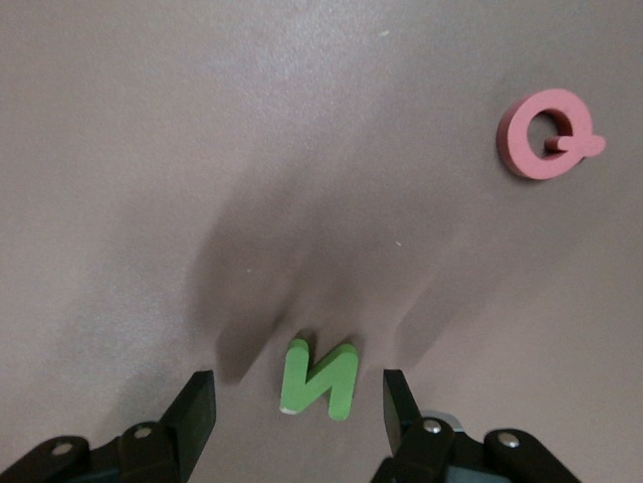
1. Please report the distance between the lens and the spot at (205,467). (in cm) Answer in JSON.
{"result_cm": 17.5}
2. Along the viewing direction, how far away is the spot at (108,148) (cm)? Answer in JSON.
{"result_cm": 14.3}
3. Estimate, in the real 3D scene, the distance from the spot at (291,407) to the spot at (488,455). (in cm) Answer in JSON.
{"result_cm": 8.4}
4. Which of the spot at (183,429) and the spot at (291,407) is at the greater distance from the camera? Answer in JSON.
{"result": "spot at (291,407)"}
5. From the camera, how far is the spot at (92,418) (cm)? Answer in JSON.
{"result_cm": 16.6}
